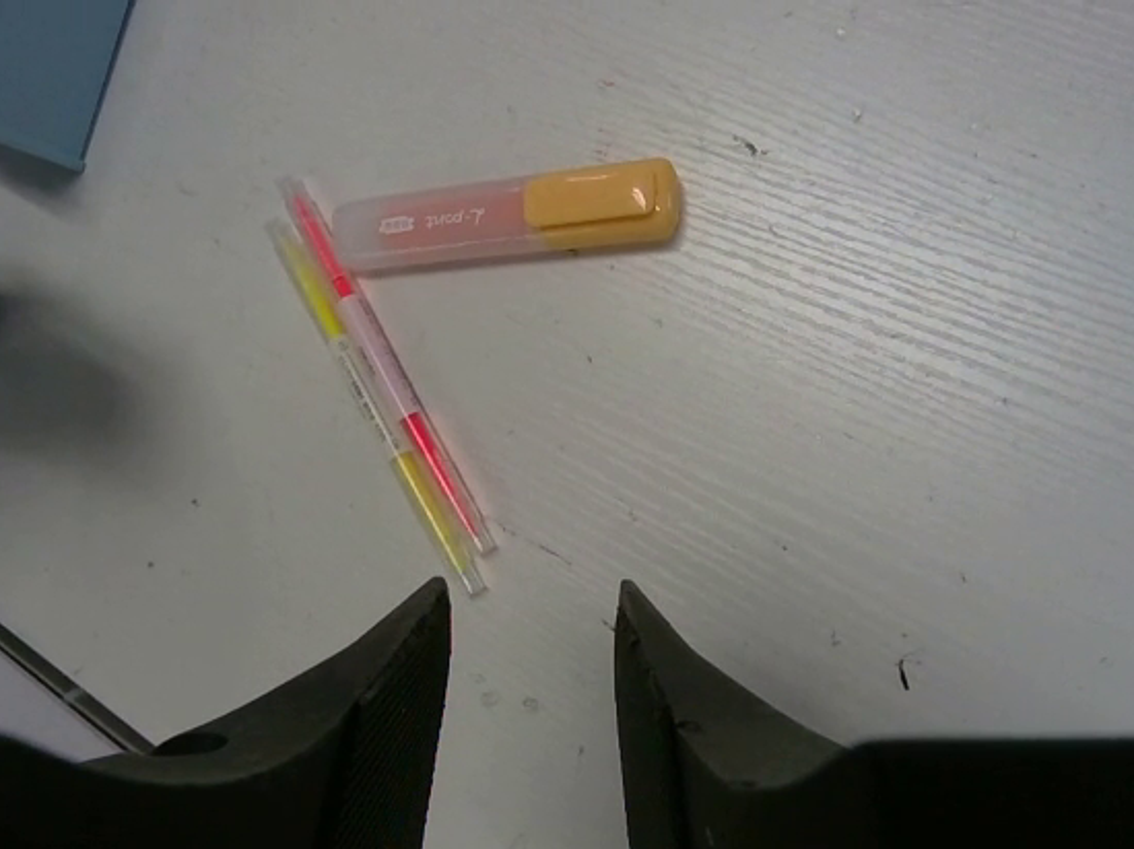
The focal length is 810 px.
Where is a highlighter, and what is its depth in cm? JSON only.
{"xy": [609, 205], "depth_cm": 23.9}
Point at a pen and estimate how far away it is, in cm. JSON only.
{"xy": [425, 499], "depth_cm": 27.6}
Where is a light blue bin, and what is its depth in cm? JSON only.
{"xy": [13, 73], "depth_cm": 29.1}
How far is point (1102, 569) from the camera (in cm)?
21.2
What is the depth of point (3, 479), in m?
0.35
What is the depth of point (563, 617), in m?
0.27
